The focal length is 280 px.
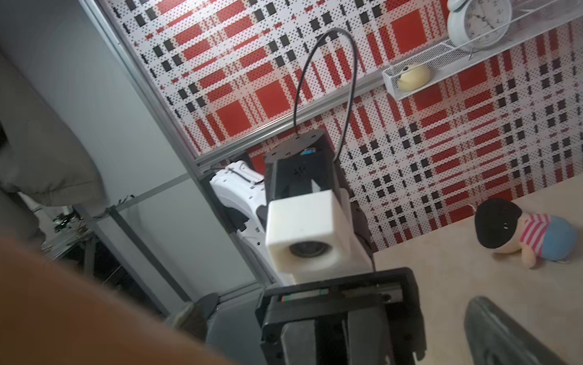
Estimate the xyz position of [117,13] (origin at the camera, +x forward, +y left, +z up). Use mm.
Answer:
(684, 394, 365)

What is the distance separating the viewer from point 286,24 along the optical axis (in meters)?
0.63

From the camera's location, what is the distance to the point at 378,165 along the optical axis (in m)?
0.73

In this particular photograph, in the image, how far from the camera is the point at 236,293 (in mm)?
972

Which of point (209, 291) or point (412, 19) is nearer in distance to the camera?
point (412, 19)

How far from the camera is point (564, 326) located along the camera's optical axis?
1.325ft

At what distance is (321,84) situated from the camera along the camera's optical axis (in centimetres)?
67.3

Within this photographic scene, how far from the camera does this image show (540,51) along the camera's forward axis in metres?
0.56

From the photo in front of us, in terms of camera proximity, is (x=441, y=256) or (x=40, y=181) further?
(x=40, y=181)

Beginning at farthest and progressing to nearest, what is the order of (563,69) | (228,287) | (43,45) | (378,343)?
1. (228,287)
2. (43,45)
3. (563,69)
4. (378,343)

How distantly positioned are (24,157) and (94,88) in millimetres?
216

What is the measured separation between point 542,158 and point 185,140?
97.7 cm

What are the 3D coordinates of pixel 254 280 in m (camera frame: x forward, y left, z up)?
(0.971, 0.114, -0.302)

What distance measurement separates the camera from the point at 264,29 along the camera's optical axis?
646 millimetres

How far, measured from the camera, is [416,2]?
1.874 feet

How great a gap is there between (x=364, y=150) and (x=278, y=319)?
2.003 ft

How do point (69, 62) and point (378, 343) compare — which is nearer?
point (378, 343)

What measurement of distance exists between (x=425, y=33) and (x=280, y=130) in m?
0.41

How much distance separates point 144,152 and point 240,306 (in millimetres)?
508

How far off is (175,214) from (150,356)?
3.031 feet

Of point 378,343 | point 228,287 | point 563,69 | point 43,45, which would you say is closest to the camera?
point 378,343

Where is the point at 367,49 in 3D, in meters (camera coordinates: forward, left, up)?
(0.626, -0.184, 0.297)

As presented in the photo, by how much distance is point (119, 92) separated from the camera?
0.77 metres
